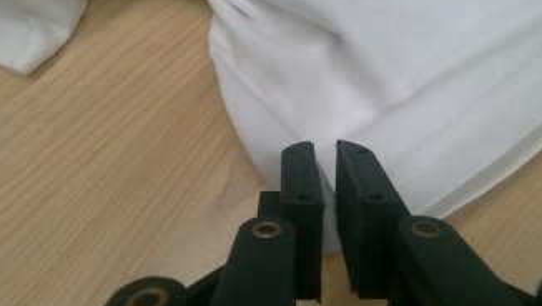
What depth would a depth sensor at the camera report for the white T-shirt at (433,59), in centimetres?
Measured from the camera, the white T-shirt at (433,59) is 14 cm away.
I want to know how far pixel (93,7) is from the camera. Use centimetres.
The distance between the lens and pixel (93,7) is 18 cm.
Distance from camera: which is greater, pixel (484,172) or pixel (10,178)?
Given pixel (484,172) and pixel (10,178), the farther one from the lens is pixel (10,178).
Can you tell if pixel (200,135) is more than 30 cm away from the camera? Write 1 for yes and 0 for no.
0
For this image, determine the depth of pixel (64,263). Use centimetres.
The distance between the lens and pixel (64,263) is 13 cm.
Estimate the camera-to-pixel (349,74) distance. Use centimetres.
Seen from the camera, pixel (349,74) lies at a depth of 14 cm.
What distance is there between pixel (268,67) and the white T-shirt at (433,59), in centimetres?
The distance separating pixel (268,67) and the white T-shirt at (433,59) is roughly 6 cm.
